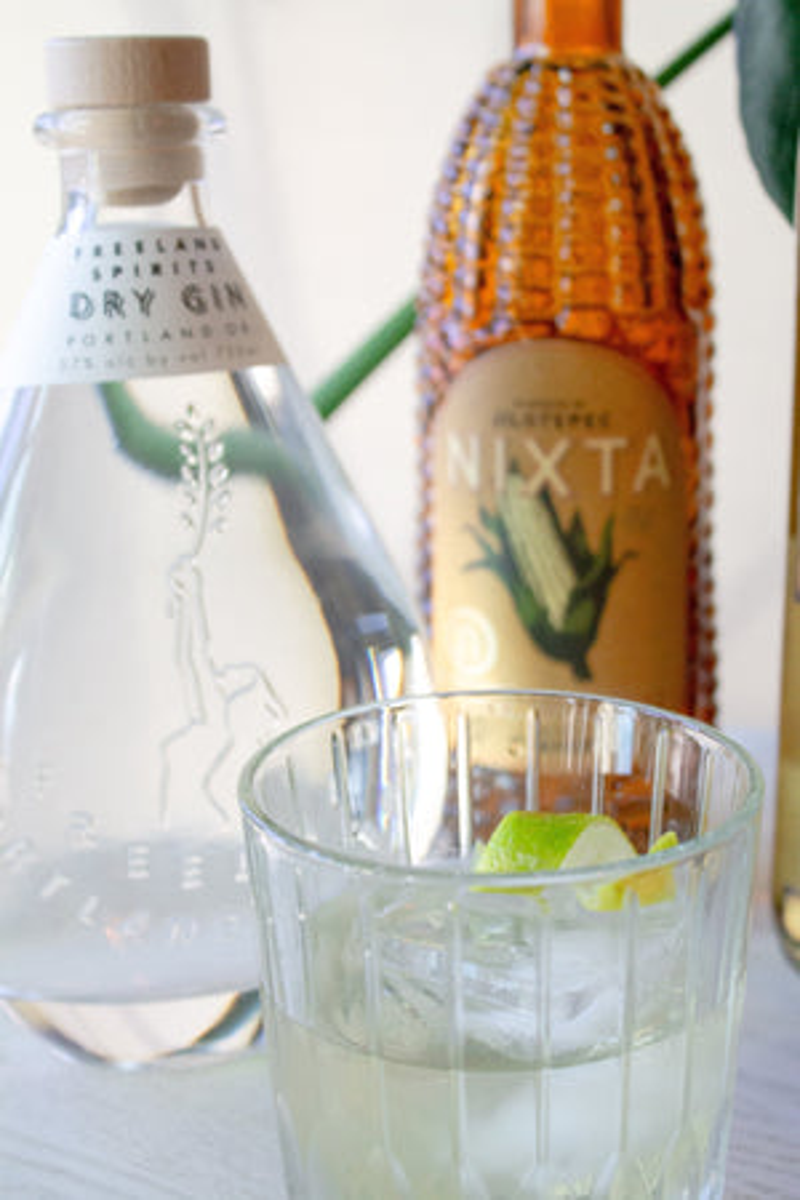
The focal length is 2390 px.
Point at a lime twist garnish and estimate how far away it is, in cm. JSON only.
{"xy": [577, 852], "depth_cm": 42.1}
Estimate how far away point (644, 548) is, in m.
0.575
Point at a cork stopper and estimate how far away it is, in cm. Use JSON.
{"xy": [126, 70], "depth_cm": 46.5}
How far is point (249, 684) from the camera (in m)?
0.484
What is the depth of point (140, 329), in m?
0.478
